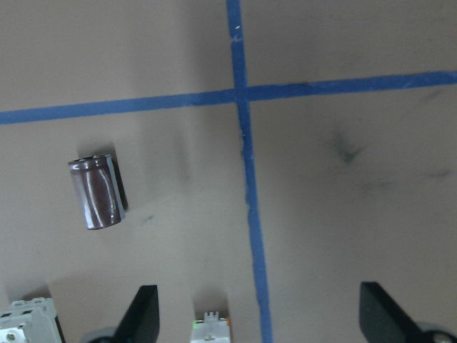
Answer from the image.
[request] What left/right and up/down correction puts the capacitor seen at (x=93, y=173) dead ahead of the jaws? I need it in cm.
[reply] 11.0 centimetres to the left, 4.9 centimetres up.
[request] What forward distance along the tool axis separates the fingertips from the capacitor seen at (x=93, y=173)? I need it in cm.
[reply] 7.9 centimetres.
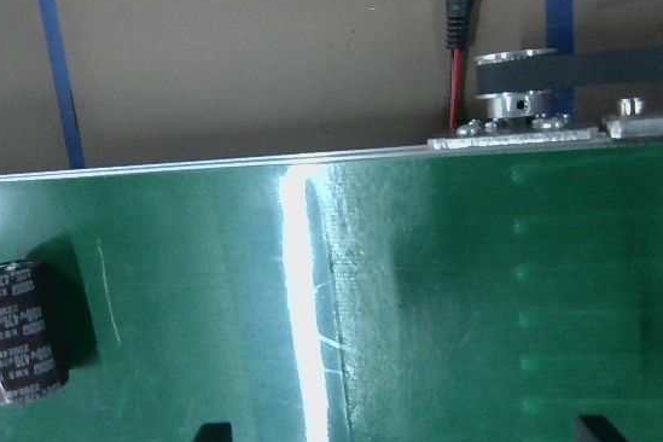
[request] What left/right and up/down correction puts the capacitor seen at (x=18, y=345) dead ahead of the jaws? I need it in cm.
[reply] 14.5 centimetres to the left, 0.6 centimetres up.
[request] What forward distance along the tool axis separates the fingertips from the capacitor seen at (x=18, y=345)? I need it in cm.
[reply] 6.0 centimetres.
